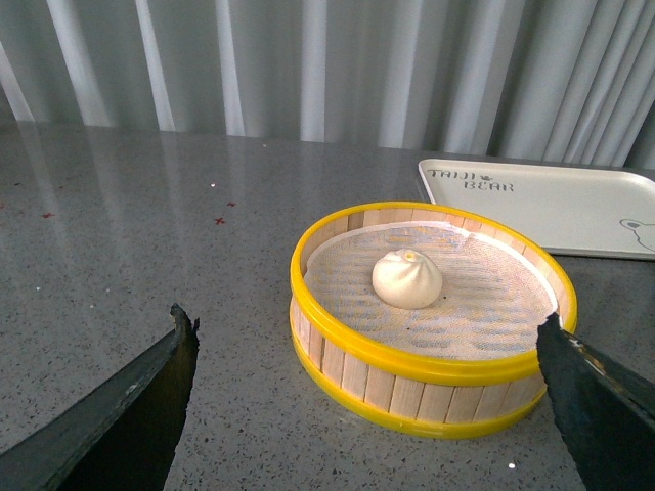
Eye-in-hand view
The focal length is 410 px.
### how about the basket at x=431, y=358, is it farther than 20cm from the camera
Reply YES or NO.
YES

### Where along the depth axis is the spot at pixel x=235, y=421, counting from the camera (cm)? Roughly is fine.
27cm

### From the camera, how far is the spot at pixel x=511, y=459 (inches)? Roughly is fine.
10in

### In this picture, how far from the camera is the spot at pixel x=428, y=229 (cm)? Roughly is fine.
42cm

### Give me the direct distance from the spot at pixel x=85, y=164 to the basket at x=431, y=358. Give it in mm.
625mm

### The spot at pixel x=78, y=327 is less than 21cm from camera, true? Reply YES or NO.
NO

